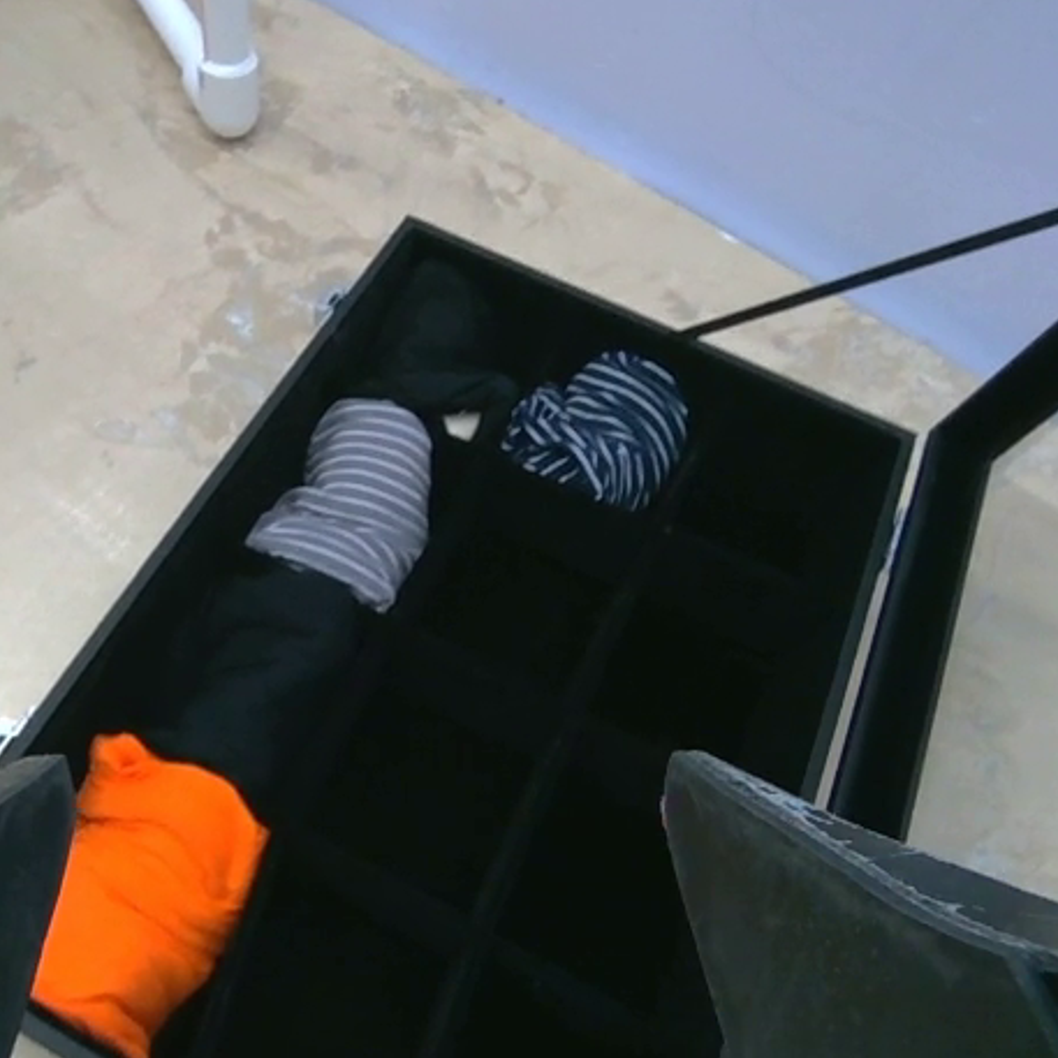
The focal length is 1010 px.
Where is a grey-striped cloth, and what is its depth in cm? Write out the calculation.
Location: (339, 529)
Opposite edges: (306, 466), (425, 534)
Apparent span = sqrt((425 - 306)^2 + (534 - 466)^2) = 137 px
Actual span ≈ 5.7 cm
Distance = focal length * actual span / apparent span = 1010 * 5.7 / 137 = 42.0 cm
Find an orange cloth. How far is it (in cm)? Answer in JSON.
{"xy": [170, 841], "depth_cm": 32.7}
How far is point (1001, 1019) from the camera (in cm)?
6.7
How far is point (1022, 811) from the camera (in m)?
0.415
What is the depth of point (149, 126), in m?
0.587
